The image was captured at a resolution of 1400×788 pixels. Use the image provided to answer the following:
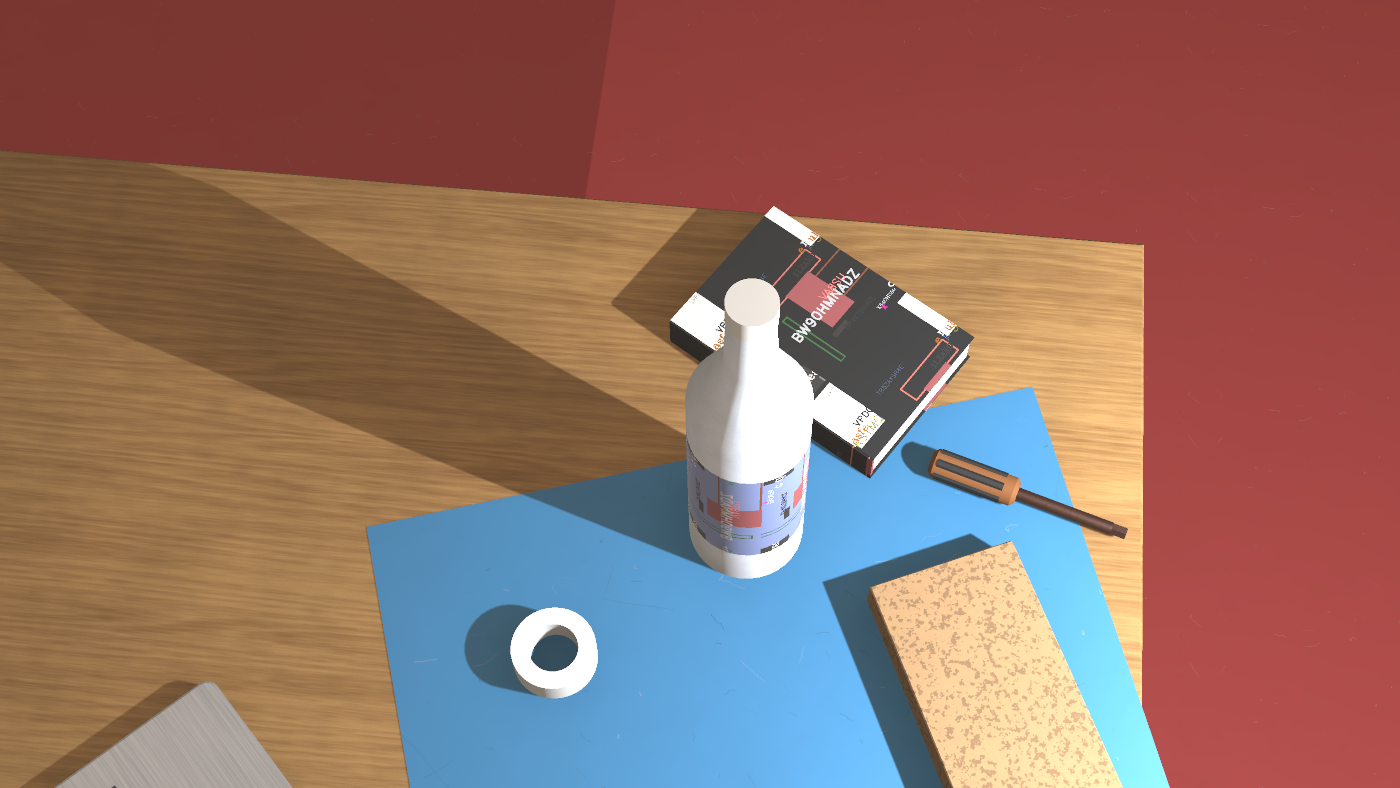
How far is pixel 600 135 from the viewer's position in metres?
2.51

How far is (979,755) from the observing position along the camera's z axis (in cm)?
126.6

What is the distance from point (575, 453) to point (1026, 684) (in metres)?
0.34

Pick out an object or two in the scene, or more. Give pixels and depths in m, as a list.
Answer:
- bottle (748, 441): 1.176 m

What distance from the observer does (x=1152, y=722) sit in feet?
7.10

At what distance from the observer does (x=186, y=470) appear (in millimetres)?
1390

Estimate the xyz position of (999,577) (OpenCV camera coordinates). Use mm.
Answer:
(194, 119, 1320)

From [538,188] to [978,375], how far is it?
3.786 ft

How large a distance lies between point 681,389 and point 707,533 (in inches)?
5.63

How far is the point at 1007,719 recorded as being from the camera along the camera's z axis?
127.6 cm

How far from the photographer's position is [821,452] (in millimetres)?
1391

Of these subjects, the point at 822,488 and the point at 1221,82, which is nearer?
the point at 822,488

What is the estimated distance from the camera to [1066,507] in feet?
4.44

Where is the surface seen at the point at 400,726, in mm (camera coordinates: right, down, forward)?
(-191, 213, 1305)

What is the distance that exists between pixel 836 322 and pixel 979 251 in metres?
0.13

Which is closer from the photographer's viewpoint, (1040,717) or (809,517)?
(1040,717)

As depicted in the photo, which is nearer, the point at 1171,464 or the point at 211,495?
the point at 211,495

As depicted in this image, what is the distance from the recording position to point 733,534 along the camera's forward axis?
1.29m
